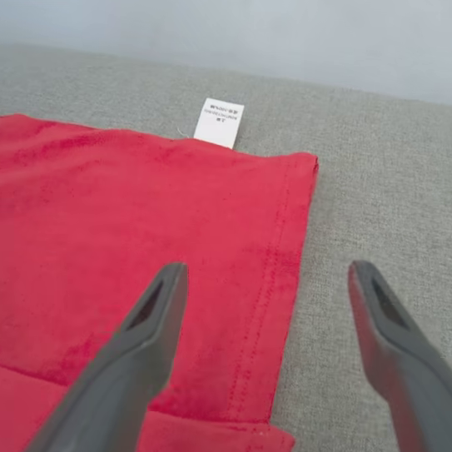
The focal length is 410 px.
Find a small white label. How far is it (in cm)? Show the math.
Position in the image: (219, 116)
Endpoints: (199, 116), (237, 127)
Apparent size = sqrt((237 - 199)^2 + (127 - 116)^2) = 40 px
Real size ≈ 2.5 cm
Depth = focal length * real size / apparent size = 410 * 2.5 / 40 = 25.6 cm
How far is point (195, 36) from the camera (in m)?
0.470
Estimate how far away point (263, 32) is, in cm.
45.1
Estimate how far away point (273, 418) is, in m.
0.166
